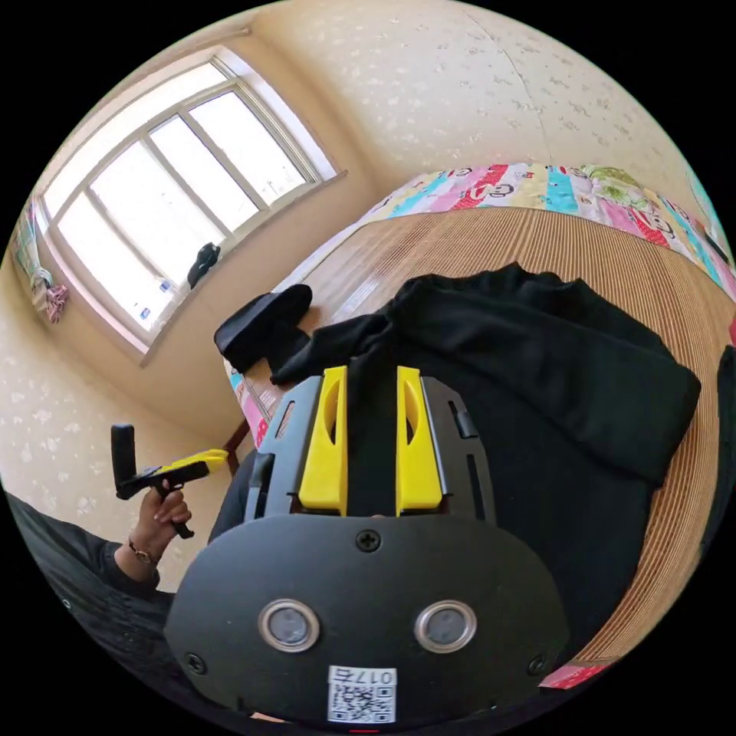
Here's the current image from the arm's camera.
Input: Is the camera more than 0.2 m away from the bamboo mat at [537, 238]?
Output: yes
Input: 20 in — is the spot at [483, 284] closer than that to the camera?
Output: yes
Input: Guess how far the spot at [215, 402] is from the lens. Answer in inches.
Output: 47.6 in or so.
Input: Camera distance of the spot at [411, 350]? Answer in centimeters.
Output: Estimated at 30.3 cm.
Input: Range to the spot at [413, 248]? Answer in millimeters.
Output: Close to 506 mm.
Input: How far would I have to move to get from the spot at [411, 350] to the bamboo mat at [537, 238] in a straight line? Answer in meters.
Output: Estimated: 0.406 m.
